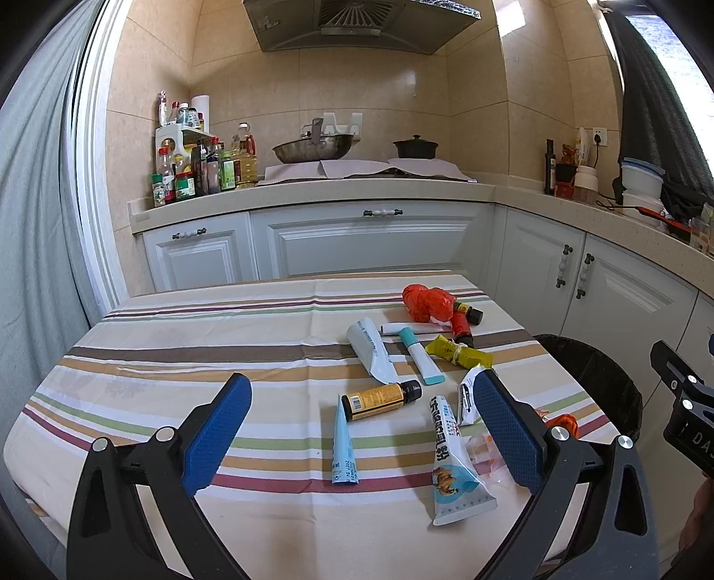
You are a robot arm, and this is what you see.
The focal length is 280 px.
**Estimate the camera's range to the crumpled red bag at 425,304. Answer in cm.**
Roughly 34.4 centimeters.

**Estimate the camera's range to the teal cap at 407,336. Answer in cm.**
Roughly 32.0 centimeters.

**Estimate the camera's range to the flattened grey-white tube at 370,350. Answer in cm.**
Roughly 27.6 centimeters.

